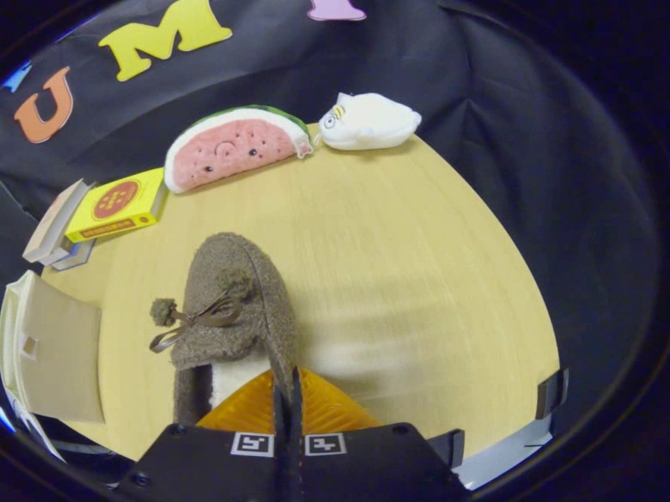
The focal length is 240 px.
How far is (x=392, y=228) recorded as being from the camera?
1.086ft

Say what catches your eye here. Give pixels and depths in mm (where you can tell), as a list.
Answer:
- round pale wooden table (395,287): 275 mm
- booth wall (487,82)
- brown shoe (233,302)

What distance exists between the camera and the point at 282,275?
0.300m

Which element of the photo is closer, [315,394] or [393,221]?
[315,394]

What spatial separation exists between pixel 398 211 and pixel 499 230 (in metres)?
0.167

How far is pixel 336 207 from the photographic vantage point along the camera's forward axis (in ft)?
1.208

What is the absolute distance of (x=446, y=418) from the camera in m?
0.168

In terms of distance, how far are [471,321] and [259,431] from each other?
250 mm

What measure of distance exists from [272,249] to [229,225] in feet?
0.338

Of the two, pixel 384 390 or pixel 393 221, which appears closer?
pixel 384 390

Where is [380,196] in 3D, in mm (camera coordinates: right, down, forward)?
(74, -99, 375)

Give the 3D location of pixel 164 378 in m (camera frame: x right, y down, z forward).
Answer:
(-0.208, 0.187, 0.210)

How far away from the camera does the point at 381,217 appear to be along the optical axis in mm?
346

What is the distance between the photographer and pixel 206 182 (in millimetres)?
434

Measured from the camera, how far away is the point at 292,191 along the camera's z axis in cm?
40.5

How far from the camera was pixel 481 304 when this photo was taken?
24.6 centimetres

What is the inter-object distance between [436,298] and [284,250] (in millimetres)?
207
